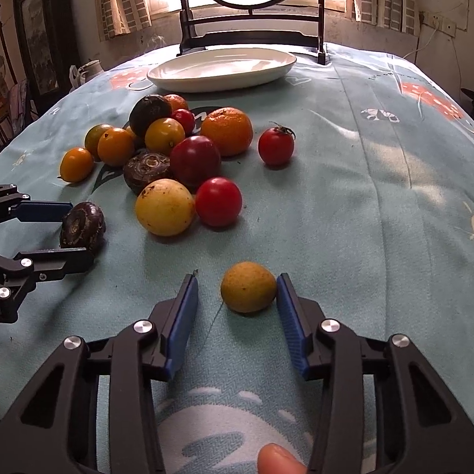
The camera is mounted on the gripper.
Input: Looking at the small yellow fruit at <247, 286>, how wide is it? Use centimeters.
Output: Somewhere near 2.6 centimeters.
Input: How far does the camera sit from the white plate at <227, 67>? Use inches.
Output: It's 15.6 inches away.
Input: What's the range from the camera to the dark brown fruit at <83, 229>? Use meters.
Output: Roughly 0.140 meters.
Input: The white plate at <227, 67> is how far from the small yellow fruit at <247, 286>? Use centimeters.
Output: I'd say 43.1 centimeters.
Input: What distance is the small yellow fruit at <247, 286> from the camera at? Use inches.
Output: I'd estimate 4.2 inches.
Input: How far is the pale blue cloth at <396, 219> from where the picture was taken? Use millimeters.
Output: 138 millimeters.
